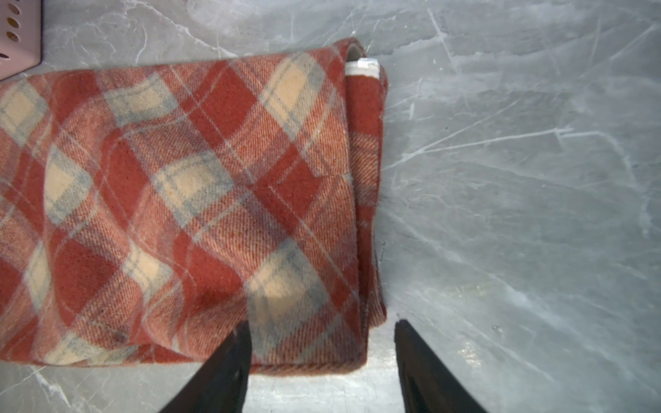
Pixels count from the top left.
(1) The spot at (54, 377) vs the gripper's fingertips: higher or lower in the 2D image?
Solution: The spot at (54, 377) is lower in the 2D image.
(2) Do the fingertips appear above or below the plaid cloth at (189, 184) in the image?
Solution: In the image, the fingertips are below the plaid cloth at (189, 184).
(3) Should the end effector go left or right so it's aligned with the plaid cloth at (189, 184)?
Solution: The answer is left.
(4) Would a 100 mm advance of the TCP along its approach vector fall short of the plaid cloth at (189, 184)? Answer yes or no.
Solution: no
